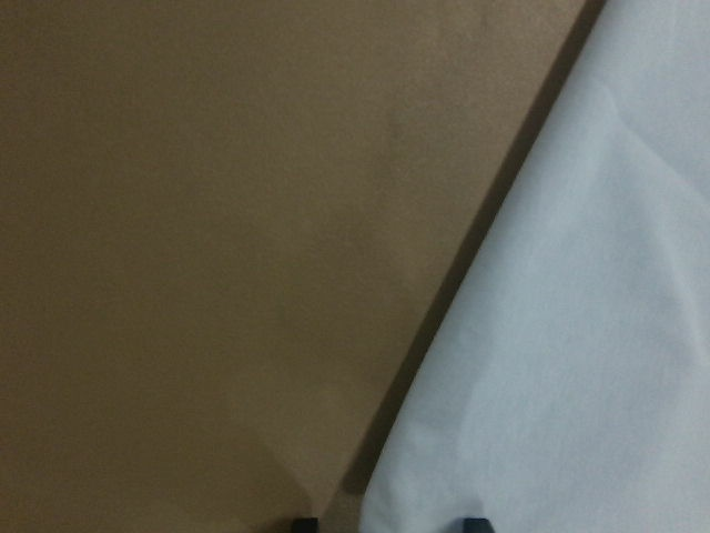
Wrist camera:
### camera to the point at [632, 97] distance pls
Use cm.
around 16.6cm

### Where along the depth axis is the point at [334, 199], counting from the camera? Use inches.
around 5.4in

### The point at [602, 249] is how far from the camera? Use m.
around 0.173m

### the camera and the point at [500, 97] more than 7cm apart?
yes

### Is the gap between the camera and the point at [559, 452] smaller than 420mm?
yes

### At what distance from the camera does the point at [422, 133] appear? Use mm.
around 142mm

